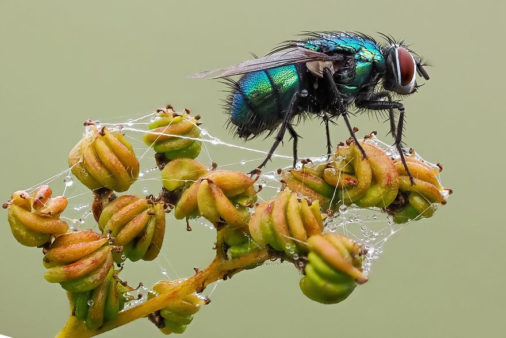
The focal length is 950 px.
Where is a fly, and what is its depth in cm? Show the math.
Position in the image: (319, 84)
Endpoints: (188, 76), (425, 71)
Size in the image = √((425 - 188)² + (76 - 71)²) = 237 px
Real size ≈ 1.2 cm
Distance = focal length × real size / size in the image = 950 × 1.2 / 237 = 4.8 cm
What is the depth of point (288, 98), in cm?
4.9
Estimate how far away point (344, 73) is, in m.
0.05
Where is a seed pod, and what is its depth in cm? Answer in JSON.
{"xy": [219, 198], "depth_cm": 3.6}
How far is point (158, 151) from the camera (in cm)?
3.9
